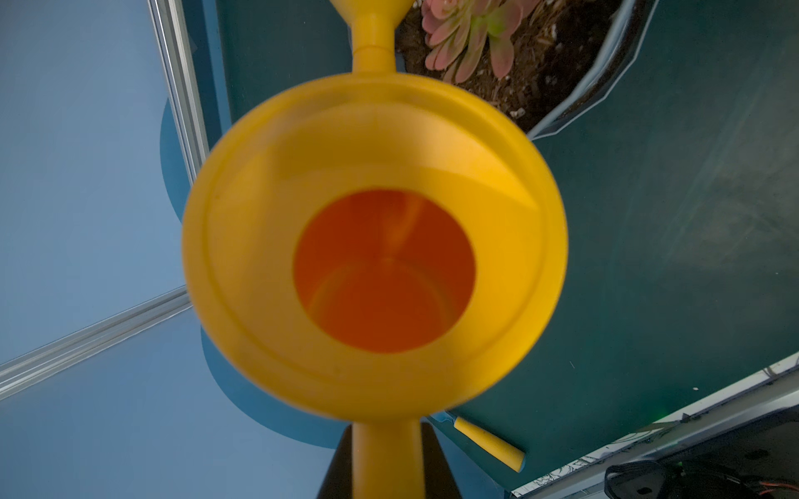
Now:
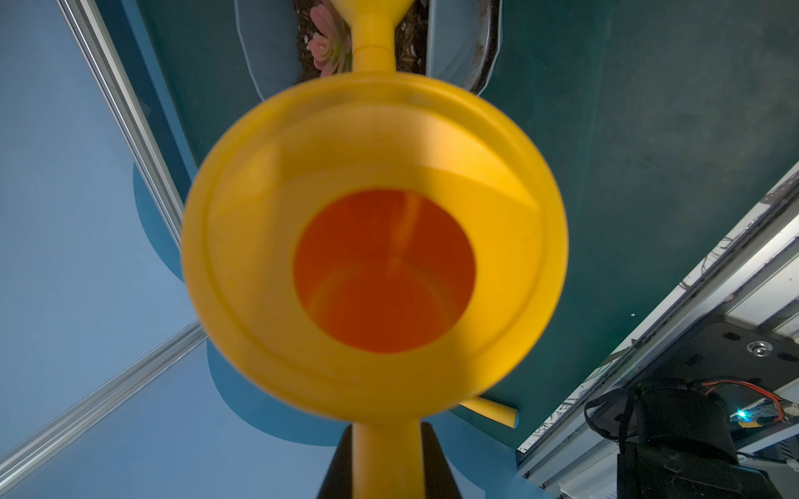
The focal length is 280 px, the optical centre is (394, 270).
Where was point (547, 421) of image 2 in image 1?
[554, 472]
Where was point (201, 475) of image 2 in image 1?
[172, 449]
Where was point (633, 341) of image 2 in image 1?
[684, 415]
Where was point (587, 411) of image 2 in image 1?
[608, 475]
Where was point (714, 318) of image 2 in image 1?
[793, 416]
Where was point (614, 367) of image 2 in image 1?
[650, 437]
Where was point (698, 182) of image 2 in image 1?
out of view
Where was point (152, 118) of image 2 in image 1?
[197, 58]
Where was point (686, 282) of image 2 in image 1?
[772, 369]
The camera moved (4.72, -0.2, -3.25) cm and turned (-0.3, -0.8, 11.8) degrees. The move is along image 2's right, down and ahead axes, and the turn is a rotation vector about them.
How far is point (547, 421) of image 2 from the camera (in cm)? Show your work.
Same point in image 1: (554, 472)
Lens distortion: small, but non-square pixels can throw off triangulation
Estimated depth: about 41.8 cm
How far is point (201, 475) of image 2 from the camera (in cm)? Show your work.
Same point in image 1: (172, 449)
Lens distortion: small, but non-square pixels can throw off triangulation
Estimated depth: about 47.4 cm
